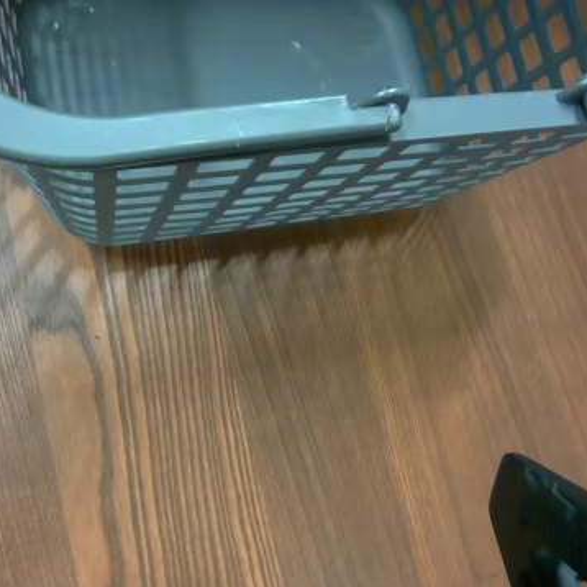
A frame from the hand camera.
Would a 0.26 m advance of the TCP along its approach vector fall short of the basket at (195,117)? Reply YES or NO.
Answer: NO
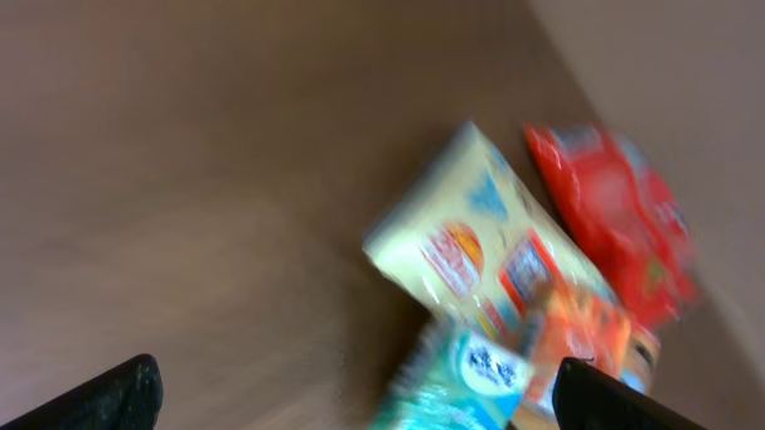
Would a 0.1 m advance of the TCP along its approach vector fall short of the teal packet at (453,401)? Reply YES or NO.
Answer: NO
